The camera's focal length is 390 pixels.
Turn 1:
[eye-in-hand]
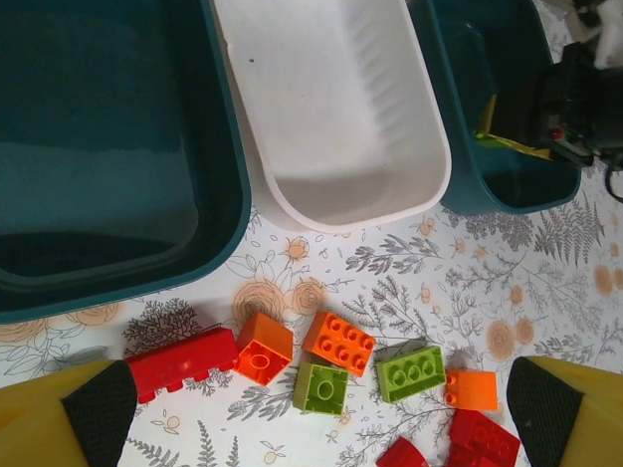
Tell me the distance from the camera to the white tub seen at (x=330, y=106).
34.1 cm
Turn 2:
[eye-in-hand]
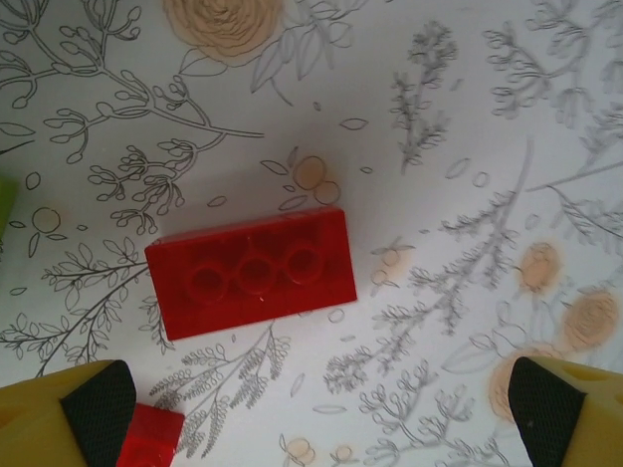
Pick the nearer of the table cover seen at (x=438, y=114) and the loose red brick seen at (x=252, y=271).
the loose red brick
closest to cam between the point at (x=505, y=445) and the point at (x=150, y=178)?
the point at (x=150, y=178)
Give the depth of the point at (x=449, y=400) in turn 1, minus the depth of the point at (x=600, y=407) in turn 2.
27.7 cm
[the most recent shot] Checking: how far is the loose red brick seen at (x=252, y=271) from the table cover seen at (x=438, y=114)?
9.2 cm
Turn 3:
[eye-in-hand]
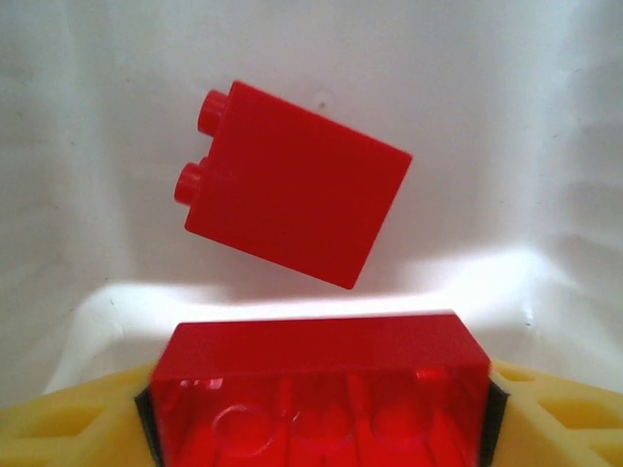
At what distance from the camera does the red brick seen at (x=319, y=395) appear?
7.1 cm
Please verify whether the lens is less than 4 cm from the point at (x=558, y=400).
no
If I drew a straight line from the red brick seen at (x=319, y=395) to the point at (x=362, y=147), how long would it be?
4.8 cm
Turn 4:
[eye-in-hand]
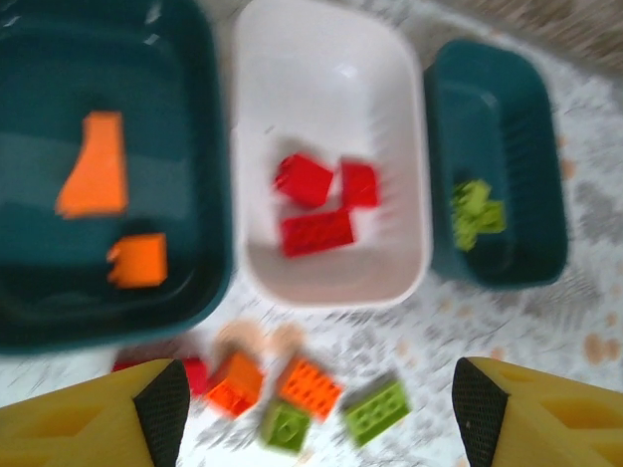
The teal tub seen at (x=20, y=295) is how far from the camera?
25.7 cm
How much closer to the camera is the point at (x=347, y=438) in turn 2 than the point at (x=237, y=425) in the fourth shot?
14.0 cm
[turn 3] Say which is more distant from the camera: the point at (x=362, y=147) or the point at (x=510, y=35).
the point at (x=510, y=35)
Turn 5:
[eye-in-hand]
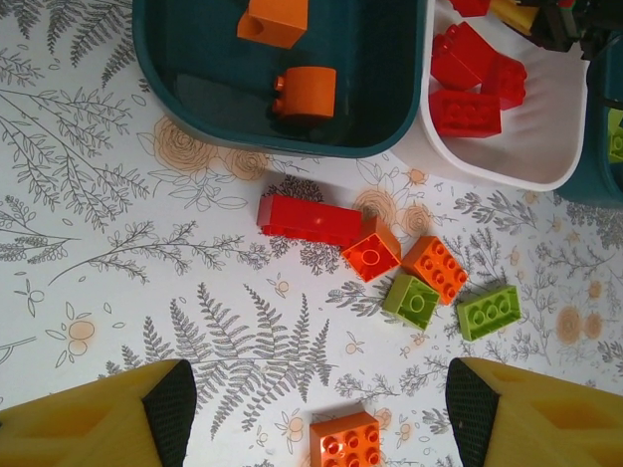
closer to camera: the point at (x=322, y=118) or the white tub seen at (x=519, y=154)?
the point at (x=322, y=118)
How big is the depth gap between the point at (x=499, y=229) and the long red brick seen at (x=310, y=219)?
11.0 cm
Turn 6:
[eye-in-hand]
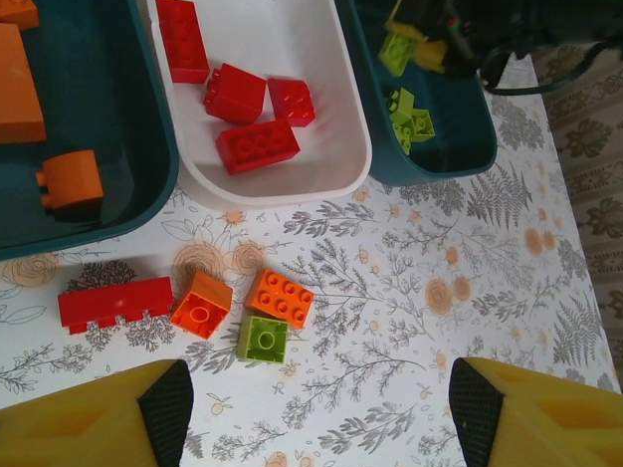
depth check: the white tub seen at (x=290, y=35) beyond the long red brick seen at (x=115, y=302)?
yes
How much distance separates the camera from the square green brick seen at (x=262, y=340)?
29.8 cm
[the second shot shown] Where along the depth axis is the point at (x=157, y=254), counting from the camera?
12.0 cm
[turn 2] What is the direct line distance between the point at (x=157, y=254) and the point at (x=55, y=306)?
5.3 cm
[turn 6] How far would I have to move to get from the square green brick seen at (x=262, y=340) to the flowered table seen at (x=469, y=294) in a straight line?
26.8 cm
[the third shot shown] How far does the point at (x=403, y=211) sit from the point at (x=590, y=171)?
5.1 cm
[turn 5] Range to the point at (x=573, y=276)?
40.0 cm
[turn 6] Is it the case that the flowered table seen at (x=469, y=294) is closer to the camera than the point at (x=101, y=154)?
no
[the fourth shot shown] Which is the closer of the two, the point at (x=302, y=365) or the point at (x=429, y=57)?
the point at (x=302, y=365)
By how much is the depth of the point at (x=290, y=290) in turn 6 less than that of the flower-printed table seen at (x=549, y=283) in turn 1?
13.1 cm
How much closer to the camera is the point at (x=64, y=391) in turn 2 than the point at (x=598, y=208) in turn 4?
46.2 cm
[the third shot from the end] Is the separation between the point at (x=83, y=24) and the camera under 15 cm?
no
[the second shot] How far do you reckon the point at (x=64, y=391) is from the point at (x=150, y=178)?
8.0 cm
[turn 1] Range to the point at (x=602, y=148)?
28.2 cm
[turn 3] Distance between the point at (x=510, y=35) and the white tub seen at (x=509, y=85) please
1.3 cm
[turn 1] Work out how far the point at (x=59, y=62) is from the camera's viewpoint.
25.0 cm
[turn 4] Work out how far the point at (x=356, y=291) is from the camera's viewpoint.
34.6 cm
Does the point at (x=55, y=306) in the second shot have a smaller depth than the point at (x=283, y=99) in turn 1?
yes
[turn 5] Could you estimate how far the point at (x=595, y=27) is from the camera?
24.3 cm
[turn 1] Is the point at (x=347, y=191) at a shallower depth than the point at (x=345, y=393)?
no
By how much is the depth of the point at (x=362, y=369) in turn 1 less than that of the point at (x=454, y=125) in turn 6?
17.2 cm
